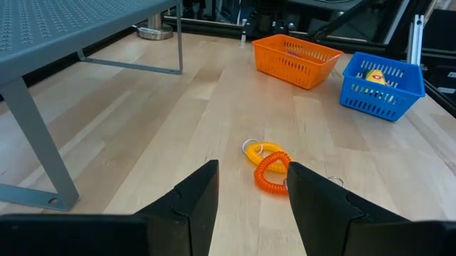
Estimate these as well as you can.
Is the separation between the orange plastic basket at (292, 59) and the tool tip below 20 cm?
No

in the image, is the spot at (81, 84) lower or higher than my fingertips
Higher

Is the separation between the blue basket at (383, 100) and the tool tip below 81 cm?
Yes

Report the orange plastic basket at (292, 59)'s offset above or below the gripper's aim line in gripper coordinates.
3.3 cm up

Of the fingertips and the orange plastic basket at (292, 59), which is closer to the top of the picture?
The orange plastic basket at (292, 59)

